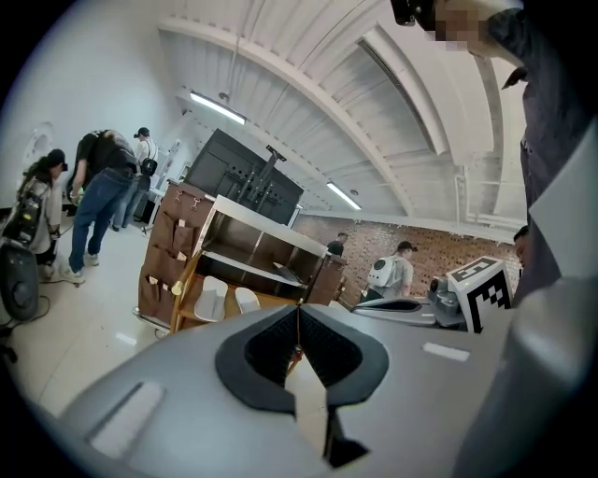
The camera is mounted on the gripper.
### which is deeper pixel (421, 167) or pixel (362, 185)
Pixel (362, 185).

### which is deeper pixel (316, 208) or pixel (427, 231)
Pixel (316, 208).

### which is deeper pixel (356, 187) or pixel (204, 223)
Pixel (356, 187).

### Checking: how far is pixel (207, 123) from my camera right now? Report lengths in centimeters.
285 cm.

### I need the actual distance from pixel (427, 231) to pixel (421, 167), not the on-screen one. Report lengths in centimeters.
161 cm.

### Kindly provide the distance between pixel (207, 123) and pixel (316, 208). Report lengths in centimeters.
452 cm.

